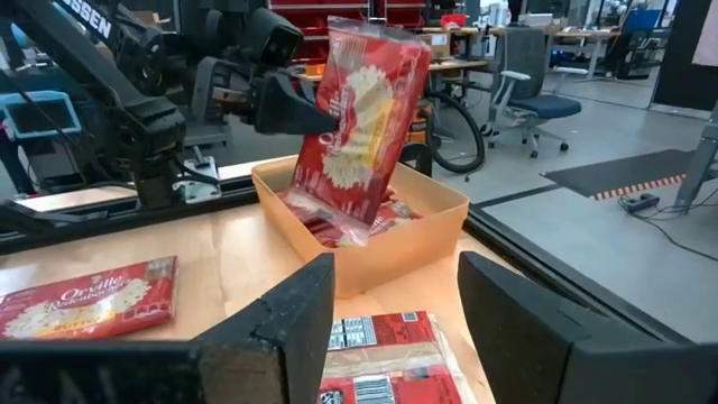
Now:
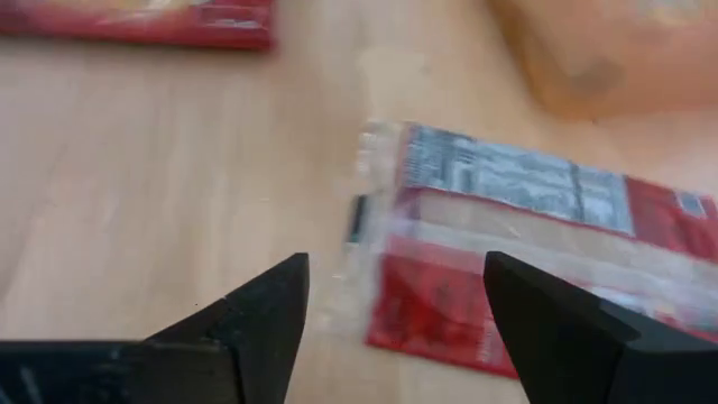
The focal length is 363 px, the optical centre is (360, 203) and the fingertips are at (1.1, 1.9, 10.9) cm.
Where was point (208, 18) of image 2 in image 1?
[128, 316]
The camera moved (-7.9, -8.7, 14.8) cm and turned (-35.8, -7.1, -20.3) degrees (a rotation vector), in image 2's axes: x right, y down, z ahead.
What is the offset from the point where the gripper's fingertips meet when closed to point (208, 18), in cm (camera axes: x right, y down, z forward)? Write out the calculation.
In image 1: (128, 316)
Lens distortion: small, but the parallax is too slight for a reliable depth
Depth by eye ≈ 17.9 cm
Right of the camera = (x - centre x) × depth / focal length = (208 - 360) × 17.9 / 363 = -7.5 cm
Down from the camera = (y - centre y) × depth / focal length = (18 - 203) × 17.9 / 363 = -9.1 cm
Offset = (right, down, depth) - fingertips = (-7.5, -9.1, 17.9) - (1.1, 1.9, 10.9) = (-8.6, -11.0, 7.0) cm
Between the fingers? no
